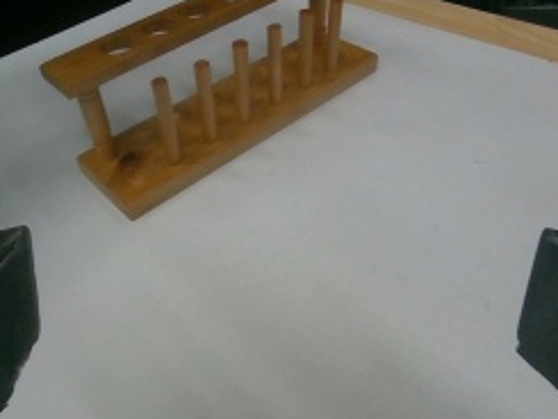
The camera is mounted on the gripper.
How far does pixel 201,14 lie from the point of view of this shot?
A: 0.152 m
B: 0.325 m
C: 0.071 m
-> B: 0.325 m
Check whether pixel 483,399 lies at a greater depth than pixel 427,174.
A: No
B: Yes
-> A: No
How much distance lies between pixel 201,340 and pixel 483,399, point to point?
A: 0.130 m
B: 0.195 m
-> A: 0.130 m
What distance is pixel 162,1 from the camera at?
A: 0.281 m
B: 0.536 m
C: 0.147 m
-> B: 0.536 m
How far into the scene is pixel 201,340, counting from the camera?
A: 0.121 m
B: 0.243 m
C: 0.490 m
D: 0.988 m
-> B: 0.243 m
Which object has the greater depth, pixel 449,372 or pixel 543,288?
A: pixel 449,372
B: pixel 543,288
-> A: pixel 449,372
